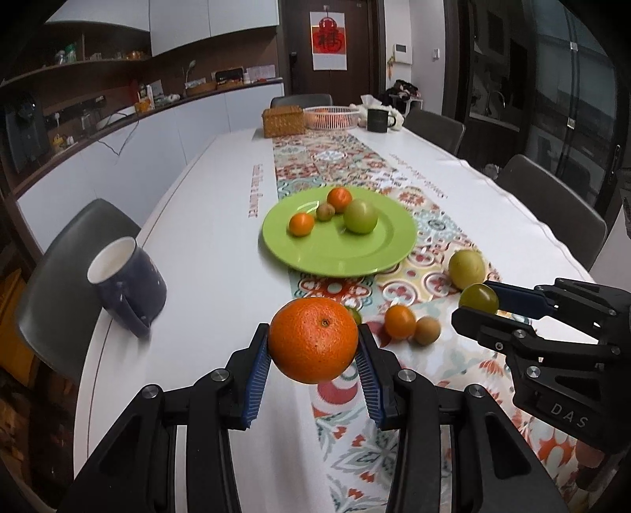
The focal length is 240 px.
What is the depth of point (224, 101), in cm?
144.3
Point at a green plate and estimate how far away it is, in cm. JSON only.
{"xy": [379, 252], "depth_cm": 29.5}
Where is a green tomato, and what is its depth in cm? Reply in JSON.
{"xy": [360, 217], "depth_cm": 31.4}
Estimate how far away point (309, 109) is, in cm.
92.2
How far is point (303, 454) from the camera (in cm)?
15.1
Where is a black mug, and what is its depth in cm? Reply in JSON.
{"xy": [378, 120], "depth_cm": 79.2}
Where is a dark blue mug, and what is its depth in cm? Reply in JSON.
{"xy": [127, 285], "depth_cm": 20.3}
